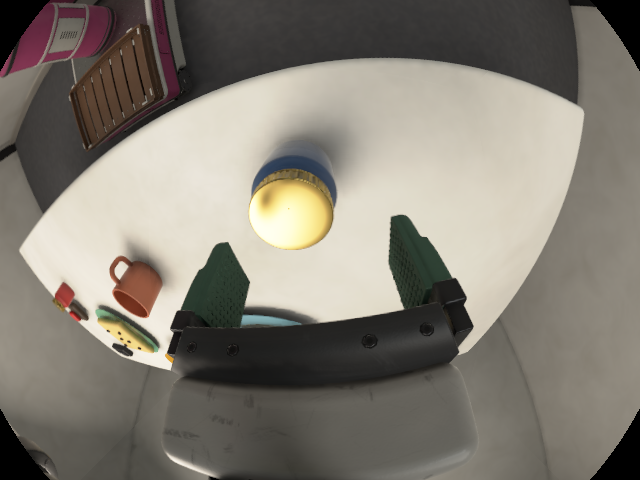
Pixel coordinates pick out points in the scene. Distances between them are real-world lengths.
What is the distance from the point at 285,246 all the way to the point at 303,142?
0.108m

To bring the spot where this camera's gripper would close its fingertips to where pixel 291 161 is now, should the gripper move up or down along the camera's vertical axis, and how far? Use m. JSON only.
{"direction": "up", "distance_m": 0.070}

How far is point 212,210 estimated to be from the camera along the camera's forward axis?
0.884 ft

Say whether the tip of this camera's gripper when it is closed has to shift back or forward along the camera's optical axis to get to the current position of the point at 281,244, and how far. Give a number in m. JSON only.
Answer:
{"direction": "forward", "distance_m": 0.049}

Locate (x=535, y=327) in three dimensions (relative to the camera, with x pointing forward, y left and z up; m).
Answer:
(1.342, -2.258, -0.917)

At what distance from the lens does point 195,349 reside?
0.061 m

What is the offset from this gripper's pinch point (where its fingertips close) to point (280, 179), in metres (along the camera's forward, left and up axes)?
(0.013, 0.022, 0.050)

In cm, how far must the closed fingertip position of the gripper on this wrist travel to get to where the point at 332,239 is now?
17.7

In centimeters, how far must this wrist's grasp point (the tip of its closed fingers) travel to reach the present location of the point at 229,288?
5.3

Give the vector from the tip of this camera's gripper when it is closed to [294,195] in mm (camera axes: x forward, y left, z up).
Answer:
(21, 13, 40)

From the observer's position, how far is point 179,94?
592 mm

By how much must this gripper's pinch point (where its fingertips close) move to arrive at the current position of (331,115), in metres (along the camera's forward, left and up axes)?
(0.072, -0.017, 0.138)

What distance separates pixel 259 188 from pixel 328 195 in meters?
0.051

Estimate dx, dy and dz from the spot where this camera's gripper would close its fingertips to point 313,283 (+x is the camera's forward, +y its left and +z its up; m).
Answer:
(0.234, 0.006, -0.066)

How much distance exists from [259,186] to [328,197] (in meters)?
0.052

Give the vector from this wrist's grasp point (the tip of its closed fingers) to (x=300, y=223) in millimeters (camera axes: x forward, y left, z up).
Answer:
(37, 10, 21)

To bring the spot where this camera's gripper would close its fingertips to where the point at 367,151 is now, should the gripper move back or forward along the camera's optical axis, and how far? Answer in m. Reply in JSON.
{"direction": "forward", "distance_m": 0.097}

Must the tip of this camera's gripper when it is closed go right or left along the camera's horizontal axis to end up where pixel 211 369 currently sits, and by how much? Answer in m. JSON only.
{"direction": "left", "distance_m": 0.030}

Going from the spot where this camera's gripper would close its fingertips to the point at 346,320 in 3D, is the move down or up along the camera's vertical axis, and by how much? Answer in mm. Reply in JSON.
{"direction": "down", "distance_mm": 17}

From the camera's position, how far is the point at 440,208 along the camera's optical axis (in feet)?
0.908
